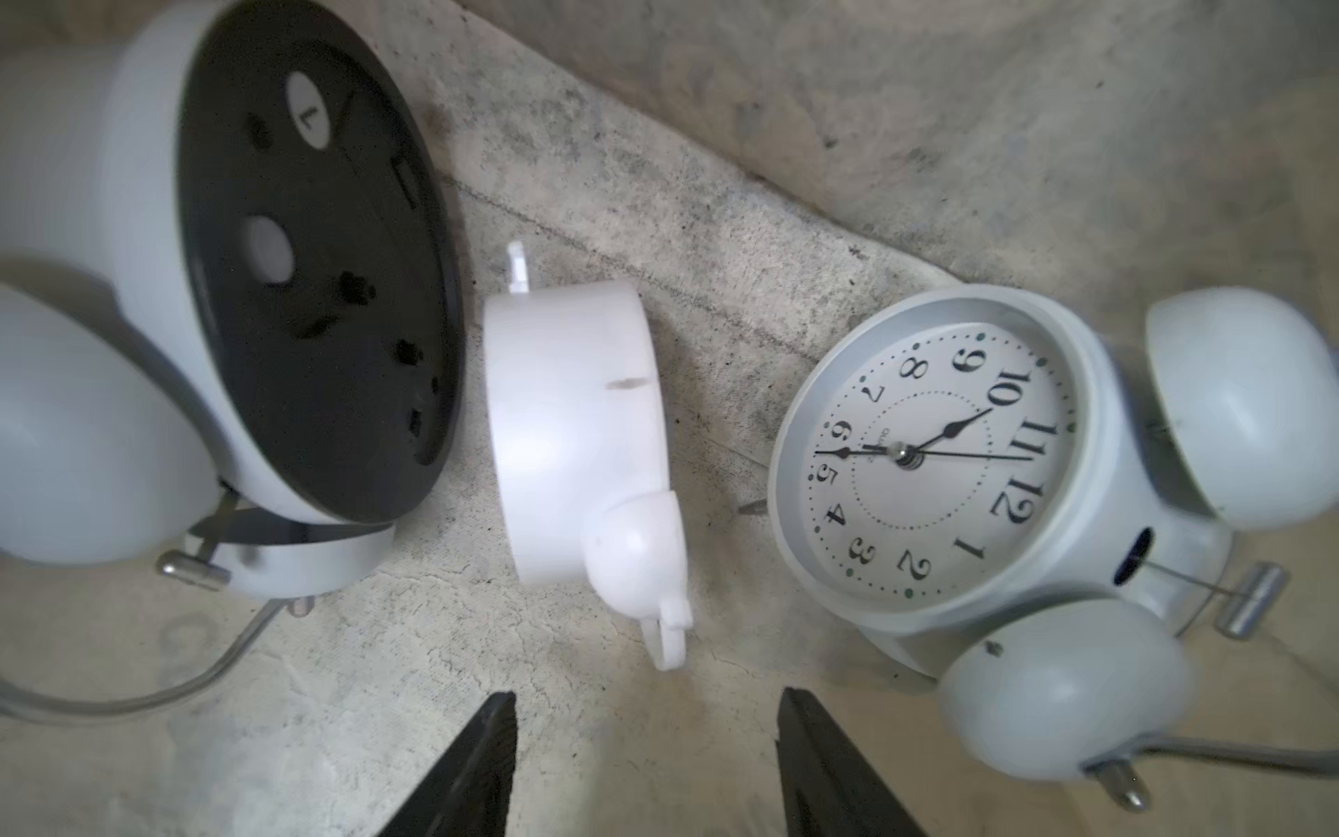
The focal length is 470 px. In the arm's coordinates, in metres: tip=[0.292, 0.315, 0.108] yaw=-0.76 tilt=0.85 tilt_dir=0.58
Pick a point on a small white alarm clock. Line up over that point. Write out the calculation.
Small white alarm clock: at (577, 427)
Spot straight below the gripper: (595, 672)
Error right in the picture ≈ -0.019 m
Error up in the picture ≈ 0.055 m
Picture right, in the arm's axes = (cos(yaw), sin(yaw)) = (cos(-0.76), sin(-0.76)) = (0.725, -0.689)
Picture up, in the arm's axes = (-sin(yaw), cos(yaw)) = (0.689, 0.725)
Move = error right · picture right + error up · picture up = -0.019 · (0.725, -0.689) + 0.055 · (0.689, 0.725) = (0.024, 0.053) m
New position = tip + move = (0.292, 0.315) + (0.024, 0.053) = (0.316, 0.368) m
Distance to move = √(0.024² + 0.053²) = 0.058 m
Lined up already (within 0.02 m)? 0.058 ≥ 0.02, so no
